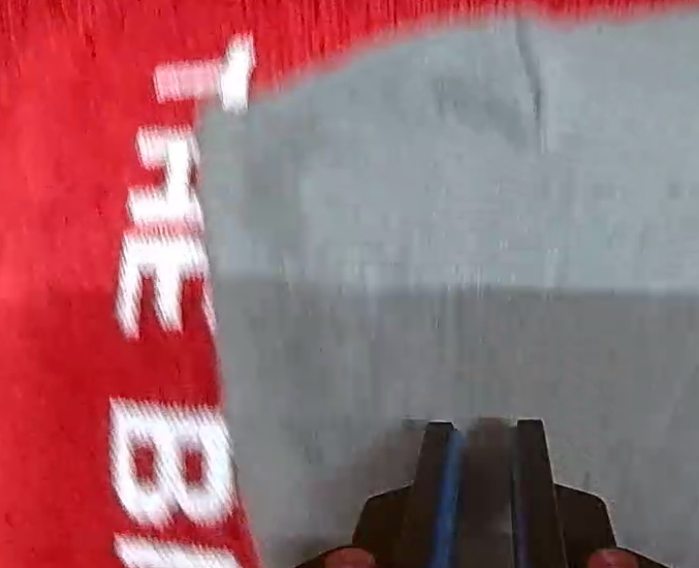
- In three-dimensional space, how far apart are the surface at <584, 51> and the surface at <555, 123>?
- They're about 2.6 centimeters apart.
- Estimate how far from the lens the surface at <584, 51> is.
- It's 15.5 centimeters away.
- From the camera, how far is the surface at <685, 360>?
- About 12.8 centimeters.
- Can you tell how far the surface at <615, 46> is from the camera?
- Roughly 15.5 centimeters from the viewpoint.
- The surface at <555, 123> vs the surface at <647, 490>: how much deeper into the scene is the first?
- Depth difference is 2.9 centimeters.
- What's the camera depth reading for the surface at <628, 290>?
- It's about 13.4 centimeters away.
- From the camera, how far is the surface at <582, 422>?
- Somewhere near 12.6 centimeters.
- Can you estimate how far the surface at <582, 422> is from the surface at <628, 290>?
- Estimated: 3.2 centimeters.
